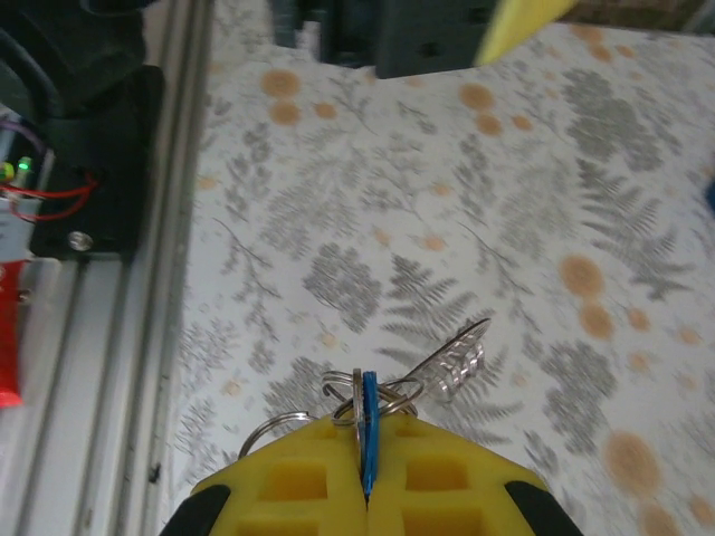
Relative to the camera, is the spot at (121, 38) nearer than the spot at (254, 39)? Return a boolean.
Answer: true
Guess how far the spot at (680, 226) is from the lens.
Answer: 0.415m
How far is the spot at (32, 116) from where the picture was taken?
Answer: 0.260m
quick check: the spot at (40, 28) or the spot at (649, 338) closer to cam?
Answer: the spot at (40, 28)
